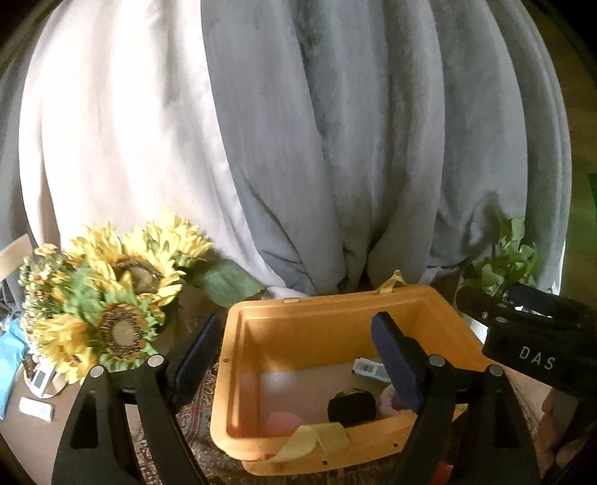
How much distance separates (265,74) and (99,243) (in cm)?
27.4

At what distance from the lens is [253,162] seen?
0.307 m

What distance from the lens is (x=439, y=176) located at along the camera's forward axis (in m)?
0.276

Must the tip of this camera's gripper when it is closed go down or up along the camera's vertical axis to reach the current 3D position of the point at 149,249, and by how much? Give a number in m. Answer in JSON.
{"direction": "up", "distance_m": 0.039}

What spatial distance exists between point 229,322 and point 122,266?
140 mm

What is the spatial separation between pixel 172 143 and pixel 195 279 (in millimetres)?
185

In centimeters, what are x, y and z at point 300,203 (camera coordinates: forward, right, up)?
(31.0, 0.6, 6.8)

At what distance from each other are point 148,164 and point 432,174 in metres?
0.406

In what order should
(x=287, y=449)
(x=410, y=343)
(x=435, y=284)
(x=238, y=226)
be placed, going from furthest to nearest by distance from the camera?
(x=435, y=284), (x=238, y=226), (x=287, y=449), (x=410, y=343)

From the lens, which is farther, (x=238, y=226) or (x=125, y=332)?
(x=238, y=226)

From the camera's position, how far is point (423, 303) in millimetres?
299

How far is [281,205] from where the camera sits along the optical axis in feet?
1.063

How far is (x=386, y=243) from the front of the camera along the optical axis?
341mm

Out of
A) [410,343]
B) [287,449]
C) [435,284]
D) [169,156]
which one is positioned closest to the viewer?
[410,343]

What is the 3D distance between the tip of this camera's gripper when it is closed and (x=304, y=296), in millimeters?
330

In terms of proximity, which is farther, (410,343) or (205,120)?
(205,120)

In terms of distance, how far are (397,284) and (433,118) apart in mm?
240

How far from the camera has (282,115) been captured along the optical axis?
24.4 centimetres

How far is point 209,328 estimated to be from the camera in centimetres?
9.6

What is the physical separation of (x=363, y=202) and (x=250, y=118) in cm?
20.4

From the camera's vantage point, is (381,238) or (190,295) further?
(381,238)

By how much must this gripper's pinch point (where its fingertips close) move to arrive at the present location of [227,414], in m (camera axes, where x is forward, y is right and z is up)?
(0.020, -0.056, -0.100)

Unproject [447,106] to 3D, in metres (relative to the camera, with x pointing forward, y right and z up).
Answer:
(0.274, 0.269, 0.260)

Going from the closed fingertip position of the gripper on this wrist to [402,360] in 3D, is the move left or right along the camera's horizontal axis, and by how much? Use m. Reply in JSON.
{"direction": "right", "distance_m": 0.041}

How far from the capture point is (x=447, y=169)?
33.0 centimetres

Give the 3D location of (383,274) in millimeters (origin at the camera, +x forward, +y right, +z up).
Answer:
(379, 153, -38)

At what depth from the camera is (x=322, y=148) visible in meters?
0.271
